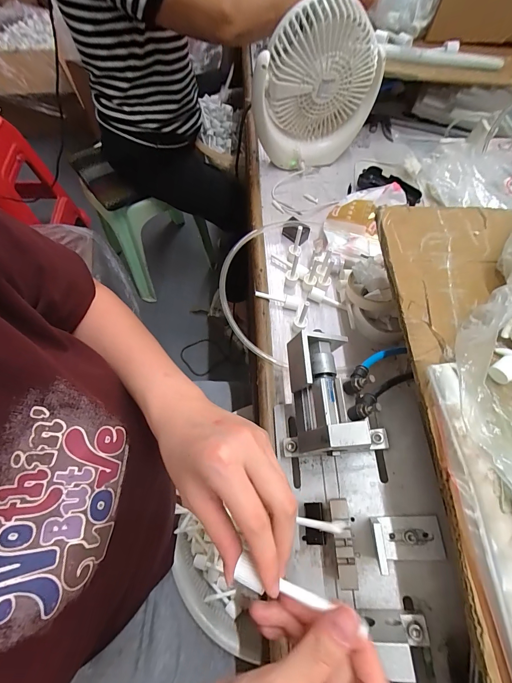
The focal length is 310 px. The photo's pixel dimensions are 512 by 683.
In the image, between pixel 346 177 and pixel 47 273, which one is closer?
pixel 47 273

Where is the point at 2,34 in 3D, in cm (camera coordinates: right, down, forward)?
(-114.5, -138.9, 149.6)

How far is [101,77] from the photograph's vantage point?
68.4 centimetres

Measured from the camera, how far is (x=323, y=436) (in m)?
0.286

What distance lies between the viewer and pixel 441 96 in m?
0.654

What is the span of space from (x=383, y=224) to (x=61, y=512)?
39.8cm

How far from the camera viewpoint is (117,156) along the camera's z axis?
0.833 metres

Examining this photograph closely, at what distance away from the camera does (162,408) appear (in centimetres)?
23.5

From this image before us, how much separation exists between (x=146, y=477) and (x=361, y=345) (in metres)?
0.318

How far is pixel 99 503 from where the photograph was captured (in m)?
0.222

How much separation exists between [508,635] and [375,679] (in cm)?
9.3

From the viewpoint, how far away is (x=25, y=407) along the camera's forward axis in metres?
0.191

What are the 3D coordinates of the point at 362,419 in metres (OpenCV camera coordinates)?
(0.098, 0.071, 0.279)

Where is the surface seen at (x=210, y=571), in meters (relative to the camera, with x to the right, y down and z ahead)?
(-0.071, 0.368, 0.489)

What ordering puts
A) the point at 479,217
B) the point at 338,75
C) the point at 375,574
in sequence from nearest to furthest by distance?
the point at 375,574, the point at 479,217, the point at 338,75

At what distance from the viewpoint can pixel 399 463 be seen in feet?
1.027

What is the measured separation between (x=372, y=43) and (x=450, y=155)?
20.5 cm

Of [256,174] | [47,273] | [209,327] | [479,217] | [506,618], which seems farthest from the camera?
[209,327]

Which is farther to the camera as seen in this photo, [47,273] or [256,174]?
[256,174]

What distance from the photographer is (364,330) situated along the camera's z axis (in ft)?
1.415

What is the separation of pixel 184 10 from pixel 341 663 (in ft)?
2.707

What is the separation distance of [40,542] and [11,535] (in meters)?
0.017

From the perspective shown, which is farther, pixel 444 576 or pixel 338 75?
pixel 338 75
